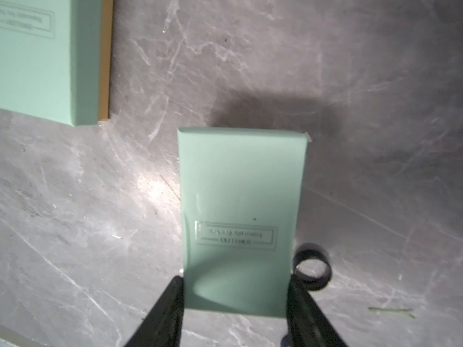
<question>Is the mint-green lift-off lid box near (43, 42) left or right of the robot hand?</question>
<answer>Left</answer>
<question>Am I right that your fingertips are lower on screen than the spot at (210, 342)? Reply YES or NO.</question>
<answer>NO</answer>
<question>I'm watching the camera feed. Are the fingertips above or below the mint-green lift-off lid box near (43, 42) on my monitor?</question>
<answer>Below</answer>
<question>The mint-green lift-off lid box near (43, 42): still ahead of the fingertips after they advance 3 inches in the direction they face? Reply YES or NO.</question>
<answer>NO</answer>
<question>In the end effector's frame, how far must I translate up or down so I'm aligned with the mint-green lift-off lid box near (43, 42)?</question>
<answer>97 millimeters up</answer>
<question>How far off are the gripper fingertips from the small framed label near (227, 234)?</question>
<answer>34 millimeters</answer>
